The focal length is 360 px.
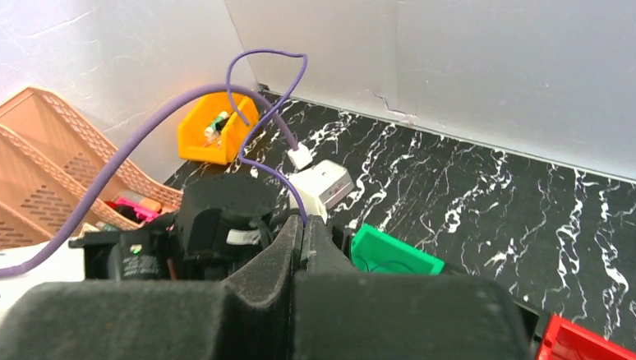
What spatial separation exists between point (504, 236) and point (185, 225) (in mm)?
464

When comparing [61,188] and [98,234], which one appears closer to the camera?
[98,234]

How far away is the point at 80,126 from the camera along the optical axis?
1.939ft

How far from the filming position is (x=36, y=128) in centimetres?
58.4

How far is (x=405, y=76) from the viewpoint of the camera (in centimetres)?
67.9

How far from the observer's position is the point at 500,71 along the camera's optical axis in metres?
0.568

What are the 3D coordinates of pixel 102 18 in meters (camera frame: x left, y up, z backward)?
(0.372, 0.279, -0.615)

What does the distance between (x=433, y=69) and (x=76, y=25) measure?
1.998 ft

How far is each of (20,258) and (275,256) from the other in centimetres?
24.4

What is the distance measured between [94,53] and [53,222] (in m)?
0.309

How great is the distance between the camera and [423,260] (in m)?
0.449

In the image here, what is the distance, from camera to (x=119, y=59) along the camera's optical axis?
0.660 meters

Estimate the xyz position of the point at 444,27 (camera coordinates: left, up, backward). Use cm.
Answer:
(-20.6, 24.7, -57.2)

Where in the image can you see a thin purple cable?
(260, 51)

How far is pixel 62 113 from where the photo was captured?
0.589 meters

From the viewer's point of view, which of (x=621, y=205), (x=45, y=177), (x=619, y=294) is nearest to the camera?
(x=619, y=294)

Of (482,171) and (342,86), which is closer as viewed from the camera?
(482,171)

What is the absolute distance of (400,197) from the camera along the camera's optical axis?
2.012 feet
